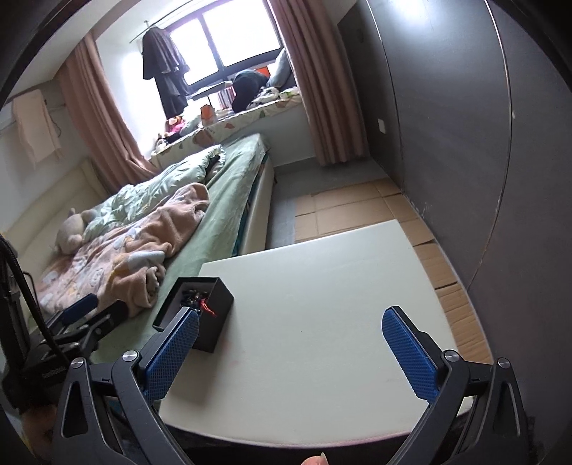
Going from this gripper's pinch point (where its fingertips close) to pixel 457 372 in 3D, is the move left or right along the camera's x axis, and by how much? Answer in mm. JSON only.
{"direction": "right", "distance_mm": 56}

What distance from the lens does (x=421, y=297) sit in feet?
0.882

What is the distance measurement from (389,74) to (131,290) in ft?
4.305

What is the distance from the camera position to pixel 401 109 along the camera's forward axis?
80.9cm

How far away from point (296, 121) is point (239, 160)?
796mm

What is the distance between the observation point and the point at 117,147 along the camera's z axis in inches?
56.86

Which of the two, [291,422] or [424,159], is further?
[424,159]

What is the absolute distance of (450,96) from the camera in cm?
41.9

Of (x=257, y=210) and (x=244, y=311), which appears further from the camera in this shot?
(x=257, y=210)

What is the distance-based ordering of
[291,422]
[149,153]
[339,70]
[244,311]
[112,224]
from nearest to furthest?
1. [291,422]
2. [244,311]
3. [112,224]
4. [339,70]
5. [149,153]

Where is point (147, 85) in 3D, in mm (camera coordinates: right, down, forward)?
(-1672, -1886, 1653)

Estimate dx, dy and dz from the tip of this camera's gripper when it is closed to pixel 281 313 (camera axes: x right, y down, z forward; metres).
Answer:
(-0.013, 0.069, 0.206)

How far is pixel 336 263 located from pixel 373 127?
4.646 feet

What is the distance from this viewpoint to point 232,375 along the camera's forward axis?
0.895ft

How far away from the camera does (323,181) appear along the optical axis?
1572mm

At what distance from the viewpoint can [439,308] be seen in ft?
0.793

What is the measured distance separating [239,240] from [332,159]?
116.8 cm

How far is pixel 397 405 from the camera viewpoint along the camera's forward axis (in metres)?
0.180

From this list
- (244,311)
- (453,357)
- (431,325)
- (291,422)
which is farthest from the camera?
(244,311)

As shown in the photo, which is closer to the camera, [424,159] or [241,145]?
[424,159]

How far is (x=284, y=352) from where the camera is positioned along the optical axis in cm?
28.4

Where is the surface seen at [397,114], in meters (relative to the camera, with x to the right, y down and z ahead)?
(0.549, -0.674, 0.880)

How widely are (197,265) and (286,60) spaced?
188.0cm

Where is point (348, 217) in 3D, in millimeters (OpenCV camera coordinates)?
(326, -157, 1177)

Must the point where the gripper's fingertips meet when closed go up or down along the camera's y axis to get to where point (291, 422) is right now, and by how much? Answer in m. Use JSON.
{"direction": "down", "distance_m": 0.175}

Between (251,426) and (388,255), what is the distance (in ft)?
1.099

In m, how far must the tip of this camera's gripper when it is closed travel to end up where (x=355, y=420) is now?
0.186
